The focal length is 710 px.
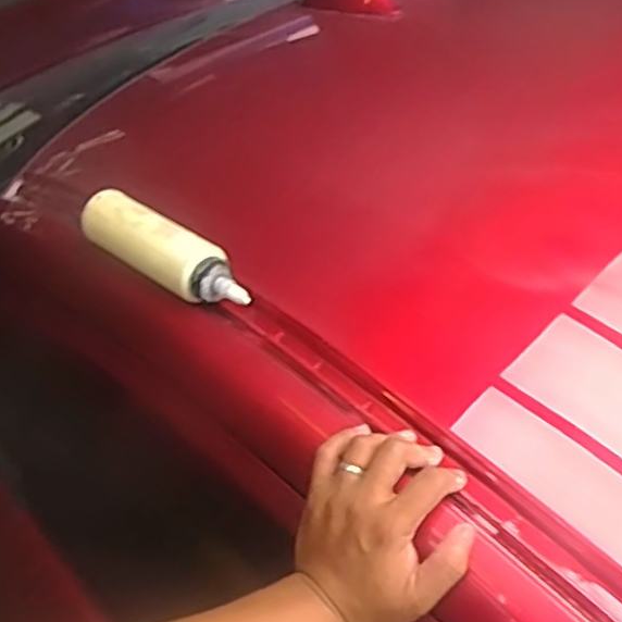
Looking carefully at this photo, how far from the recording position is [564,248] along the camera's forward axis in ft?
2.19

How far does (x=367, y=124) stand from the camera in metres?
0.80

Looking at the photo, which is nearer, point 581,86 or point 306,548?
point 306,548

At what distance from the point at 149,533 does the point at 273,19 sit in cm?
173.4

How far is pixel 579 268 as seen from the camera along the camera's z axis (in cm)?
66.2

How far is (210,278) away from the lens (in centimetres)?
62.1

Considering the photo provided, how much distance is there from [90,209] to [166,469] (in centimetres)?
173.7

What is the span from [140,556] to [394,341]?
6.377ft

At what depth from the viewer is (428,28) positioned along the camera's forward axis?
0.98 metres

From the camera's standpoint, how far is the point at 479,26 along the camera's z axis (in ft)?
3.24

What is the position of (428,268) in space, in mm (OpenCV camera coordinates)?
(113, -41, 673)

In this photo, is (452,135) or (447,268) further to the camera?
(452,135)

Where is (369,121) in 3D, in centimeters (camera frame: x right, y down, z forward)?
(6.6, -21.4, 80.8)

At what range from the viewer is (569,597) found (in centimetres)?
47.1

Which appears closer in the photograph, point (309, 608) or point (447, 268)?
point (309, 608)

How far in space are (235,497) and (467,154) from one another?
1926mm

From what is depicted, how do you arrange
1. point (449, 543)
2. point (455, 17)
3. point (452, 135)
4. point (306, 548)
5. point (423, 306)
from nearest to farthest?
point (449, 543)
point (306, 548)
point (423, 306)
point (452, 135)
point (455, 17)

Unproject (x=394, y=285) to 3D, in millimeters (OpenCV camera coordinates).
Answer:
(79, -24, 668)

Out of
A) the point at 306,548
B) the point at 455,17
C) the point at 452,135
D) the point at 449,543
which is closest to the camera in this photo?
the point at 449,543

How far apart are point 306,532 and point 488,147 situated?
0.44 metres

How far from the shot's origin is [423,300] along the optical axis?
2.182 feet

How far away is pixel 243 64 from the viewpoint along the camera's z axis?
3.922 feet

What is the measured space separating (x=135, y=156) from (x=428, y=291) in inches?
28.89
